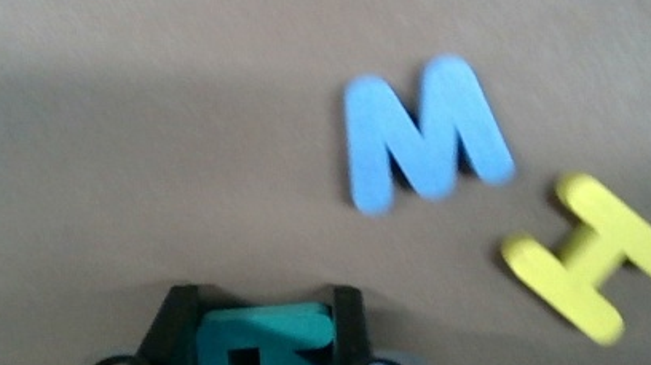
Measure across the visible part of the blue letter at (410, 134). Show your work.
Actual size ≈ 3.5 cm
Endpoints: (347, 150), (493, 114)
Size in pixels = √((493 - 347)² + (150 - 114)²) = 150 px
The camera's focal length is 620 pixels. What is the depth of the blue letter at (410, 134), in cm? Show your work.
Distance from the camera = focal length × actual size / size in pixels = 620 × 3.5 / 150 = 14.5 cm
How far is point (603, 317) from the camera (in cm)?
14.3
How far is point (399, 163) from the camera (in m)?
0.145
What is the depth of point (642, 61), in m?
0.147
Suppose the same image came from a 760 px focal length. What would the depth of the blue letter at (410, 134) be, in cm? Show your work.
Distance from the camera = focal length × actual size / size in pixels = 760 × 3.5 / 150 = 17.7 cm
